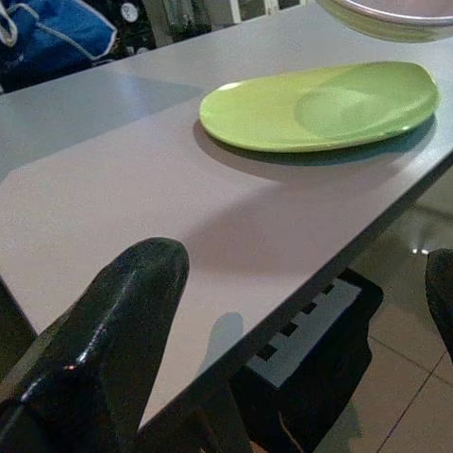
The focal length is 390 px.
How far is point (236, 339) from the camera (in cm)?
16.8
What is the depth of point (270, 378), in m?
0.673
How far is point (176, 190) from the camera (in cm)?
28.1
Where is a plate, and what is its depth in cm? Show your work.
Location: (334, 108)
Opposite edges: (203, 125), (438, 93)
Span in pixels = sqrt((438 - 203)^2 + (125 - 93)^2) = 237 px
True span: about 20.7 cm
Depth = focal length * true span / span in pixels = 390 * 20.7 / 237 = 34.1 cm
